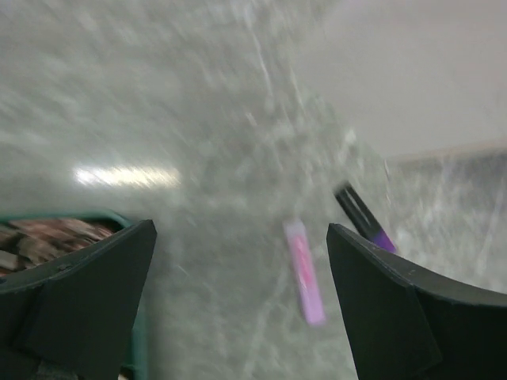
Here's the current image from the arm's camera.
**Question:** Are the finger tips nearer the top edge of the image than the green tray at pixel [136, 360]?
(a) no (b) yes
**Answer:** (b) yes

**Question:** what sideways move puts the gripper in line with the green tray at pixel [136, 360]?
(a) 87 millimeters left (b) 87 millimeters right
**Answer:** (a) 87 millimeters left

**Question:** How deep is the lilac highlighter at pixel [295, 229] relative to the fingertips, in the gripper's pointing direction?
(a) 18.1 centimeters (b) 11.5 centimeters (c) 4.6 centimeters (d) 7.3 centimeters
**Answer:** (b) 11.5 centimeters

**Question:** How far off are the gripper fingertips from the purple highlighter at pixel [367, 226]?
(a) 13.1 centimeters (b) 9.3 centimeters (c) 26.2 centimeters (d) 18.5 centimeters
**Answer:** (c) 26.2 centimeters

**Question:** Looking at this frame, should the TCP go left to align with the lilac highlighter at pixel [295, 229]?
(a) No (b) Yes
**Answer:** (a) No

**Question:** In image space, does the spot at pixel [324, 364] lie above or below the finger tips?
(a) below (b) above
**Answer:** (a) below

